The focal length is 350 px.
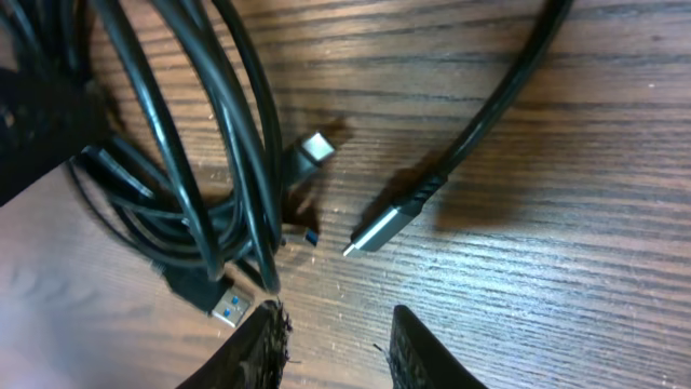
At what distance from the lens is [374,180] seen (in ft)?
0.365

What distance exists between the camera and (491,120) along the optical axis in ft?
0.296

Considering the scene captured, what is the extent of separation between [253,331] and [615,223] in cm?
9.3

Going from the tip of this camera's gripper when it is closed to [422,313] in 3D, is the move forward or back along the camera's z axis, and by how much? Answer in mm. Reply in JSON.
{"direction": "forward", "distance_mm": 30}

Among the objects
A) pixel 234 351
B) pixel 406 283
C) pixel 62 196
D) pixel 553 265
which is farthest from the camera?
pixel 62 196

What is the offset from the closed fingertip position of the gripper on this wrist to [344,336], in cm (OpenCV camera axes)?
(0.1, 2.5, 5.1)

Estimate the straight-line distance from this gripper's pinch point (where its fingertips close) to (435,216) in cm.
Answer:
4.2

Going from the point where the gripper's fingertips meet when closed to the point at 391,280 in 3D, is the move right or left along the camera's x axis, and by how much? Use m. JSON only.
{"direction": "right", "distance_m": 0.018}

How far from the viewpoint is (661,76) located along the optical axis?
74 millimetres

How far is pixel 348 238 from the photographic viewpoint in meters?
0.125

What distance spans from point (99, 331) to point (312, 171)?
0.232m

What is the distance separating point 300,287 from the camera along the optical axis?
0.144m

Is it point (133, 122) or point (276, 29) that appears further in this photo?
point (133, 122)

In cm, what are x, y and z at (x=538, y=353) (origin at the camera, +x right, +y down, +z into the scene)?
(6.4, 5.2, 11.3)

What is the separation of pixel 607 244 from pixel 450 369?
0.062 meters

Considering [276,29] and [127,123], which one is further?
[127,123]

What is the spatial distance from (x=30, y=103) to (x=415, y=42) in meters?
0.116

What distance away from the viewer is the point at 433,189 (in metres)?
0.103

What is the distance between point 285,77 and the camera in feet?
0.358

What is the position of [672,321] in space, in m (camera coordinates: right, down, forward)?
(0.088, 0.034, 0.093)

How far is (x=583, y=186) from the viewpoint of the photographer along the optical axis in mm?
89

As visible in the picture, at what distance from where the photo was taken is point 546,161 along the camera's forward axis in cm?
9.0

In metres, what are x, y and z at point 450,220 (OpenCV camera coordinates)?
(0.033, 0.009, 0.107)

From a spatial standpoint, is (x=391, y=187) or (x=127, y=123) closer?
(x=391, y=187)

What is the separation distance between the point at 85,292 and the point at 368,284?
8.00 inches

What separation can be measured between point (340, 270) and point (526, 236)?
65 mm

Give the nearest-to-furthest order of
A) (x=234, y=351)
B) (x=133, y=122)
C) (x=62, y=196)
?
(x=234, y=351), (x=133, y=122), (x=62, y=196)
